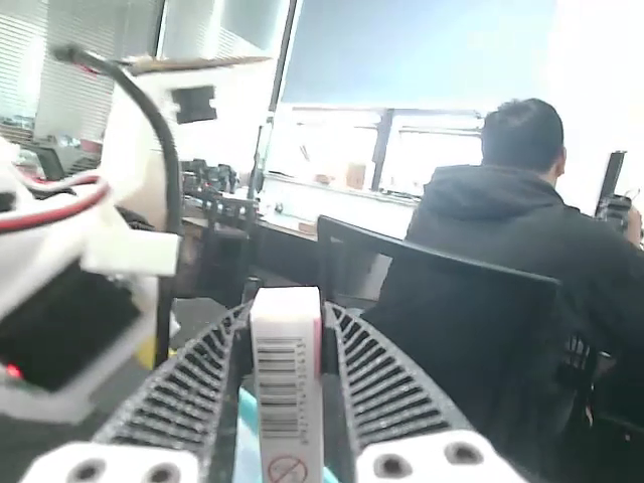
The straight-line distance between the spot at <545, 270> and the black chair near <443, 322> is 161 millimetres.
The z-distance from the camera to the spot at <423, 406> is 87 millimetres.
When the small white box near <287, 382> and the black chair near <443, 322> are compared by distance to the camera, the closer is the small white box.
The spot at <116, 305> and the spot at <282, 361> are 47 millimetres apart.
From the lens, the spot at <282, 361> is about 119 millimetres away.
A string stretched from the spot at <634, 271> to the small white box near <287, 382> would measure 663 millimetres.
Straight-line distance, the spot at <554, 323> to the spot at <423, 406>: 627 millimetres.
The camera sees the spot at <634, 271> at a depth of 618 millimetres.
